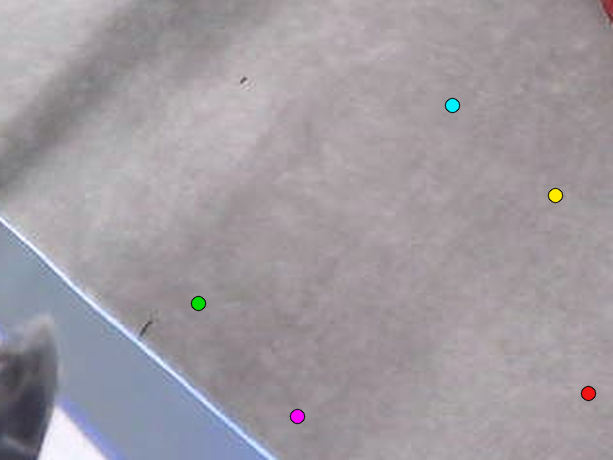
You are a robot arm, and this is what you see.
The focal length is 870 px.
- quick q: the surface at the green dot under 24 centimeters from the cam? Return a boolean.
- False
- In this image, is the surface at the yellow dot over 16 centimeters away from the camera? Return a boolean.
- True
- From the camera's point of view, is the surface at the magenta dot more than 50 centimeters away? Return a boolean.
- False
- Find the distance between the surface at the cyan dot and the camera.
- 44.5 centimeters.
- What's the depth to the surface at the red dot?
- 35.3 centimeters.
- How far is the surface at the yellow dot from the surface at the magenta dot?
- 15.6 centimeters.
